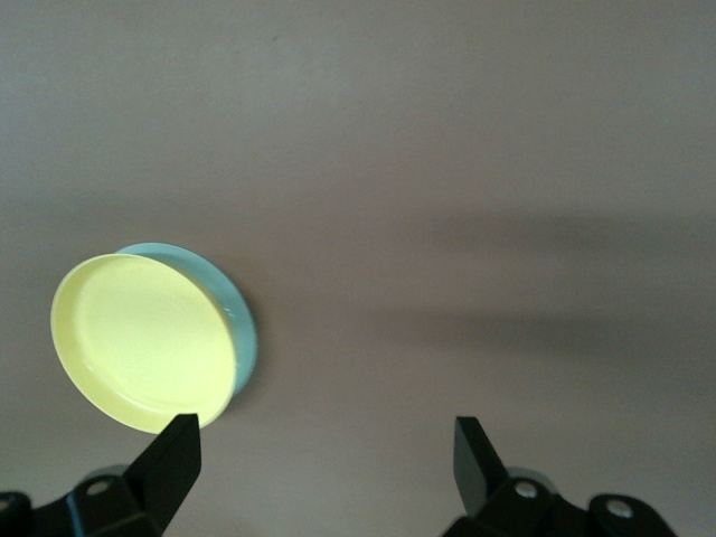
How broad is the yellow disc @ [142, 340]? Answer in a sentence.
Answer:
The physical width of the yellow disc @ [142, 340] comes out to 18.4 cm.
Quick one: depth of the yellow disc @ [142, 340]? Answer in a sentence.
Answer:
Seen from the camera, the yellow disc @ [142, 340] lies at a depth of 40.9 cm.
